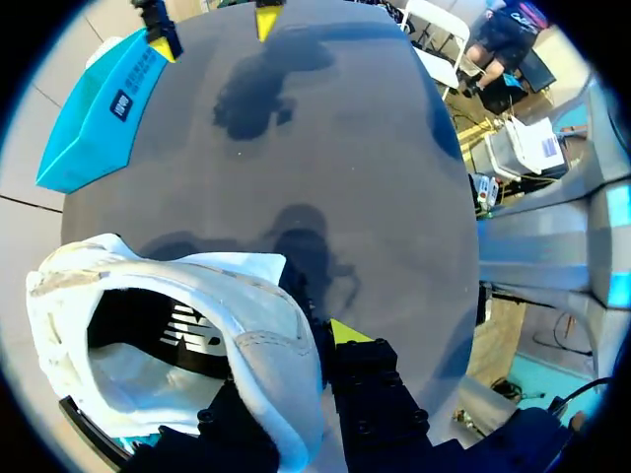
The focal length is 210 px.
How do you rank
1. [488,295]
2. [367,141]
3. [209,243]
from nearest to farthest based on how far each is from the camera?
[209,243]
[367,141]
[488,295]

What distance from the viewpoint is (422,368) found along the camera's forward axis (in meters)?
0.276

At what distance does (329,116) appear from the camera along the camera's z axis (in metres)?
0.287

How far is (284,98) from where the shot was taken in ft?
0.931

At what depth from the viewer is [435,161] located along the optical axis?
0.297 m

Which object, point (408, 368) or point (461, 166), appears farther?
point (461, 166)

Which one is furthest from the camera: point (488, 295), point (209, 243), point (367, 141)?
point (488, 295)

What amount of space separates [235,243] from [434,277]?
0.300 meters

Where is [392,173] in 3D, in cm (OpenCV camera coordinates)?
(12.0, -10.2, 28.9)

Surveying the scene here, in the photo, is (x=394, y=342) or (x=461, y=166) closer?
(x=394, y=342)

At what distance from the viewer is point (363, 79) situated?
298 mm

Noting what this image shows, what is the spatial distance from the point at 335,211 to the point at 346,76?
269 mm

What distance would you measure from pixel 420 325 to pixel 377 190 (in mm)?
221

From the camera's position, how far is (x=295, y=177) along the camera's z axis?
0.277m

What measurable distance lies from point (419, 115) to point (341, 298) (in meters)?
0.351

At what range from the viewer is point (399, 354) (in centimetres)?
27.6

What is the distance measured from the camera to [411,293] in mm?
281

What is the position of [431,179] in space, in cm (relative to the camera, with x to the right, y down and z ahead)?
(19.3, -10.1, 29.4)

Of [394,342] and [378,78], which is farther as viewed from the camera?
[378,78]

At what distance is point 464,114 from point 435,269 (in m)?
1.849

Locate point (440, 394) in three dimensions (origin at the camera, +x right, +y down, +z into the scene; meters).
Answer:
(0.255, 0.311, 0.276)

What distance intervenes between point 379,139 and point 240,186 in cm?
22.4

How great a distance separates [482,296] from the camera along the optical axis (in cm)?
73.8
